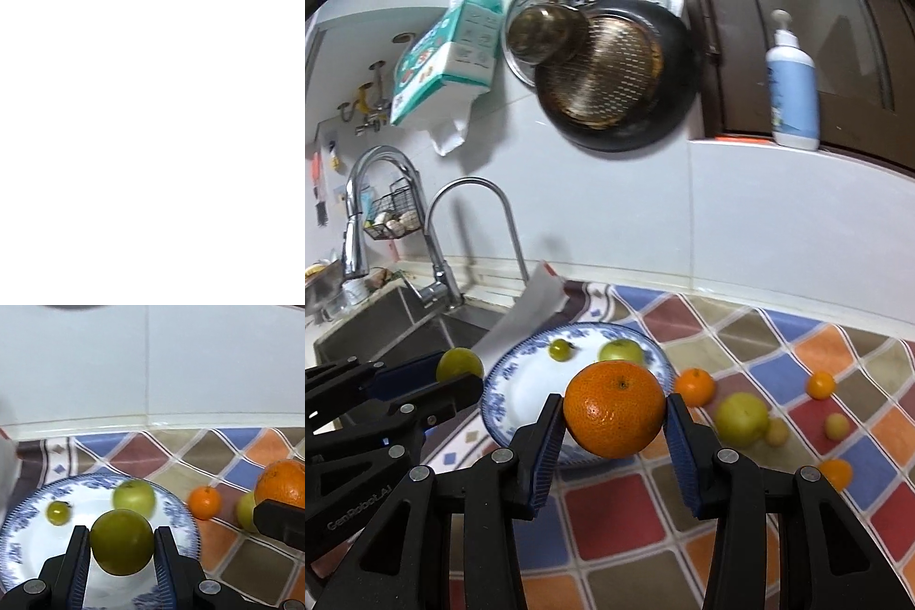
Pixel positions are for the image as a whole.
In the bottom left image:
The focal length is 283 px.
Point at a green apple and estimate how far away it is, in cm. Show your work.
Pixel: (133, 497)
Edges: (114, 490), (156, 503)
Size in pixels = √((156 - 114)² + (503 - 490)²) = 44 px
True size ≈ 4.9 cm
Distance = focal length · true size / size in pixels = 283 · 4.9 / 44 = 31.5 cm
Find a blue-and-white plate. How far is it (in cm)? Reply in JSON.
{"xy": [18, 546], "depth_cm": 28.5}
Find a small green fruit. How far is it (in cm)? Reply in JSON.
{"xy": [58, 513], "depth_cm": 31.2}
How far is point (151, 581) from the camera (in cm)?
25.0
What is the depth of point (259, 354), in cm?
38.1
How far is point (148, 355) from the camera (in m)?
0.379
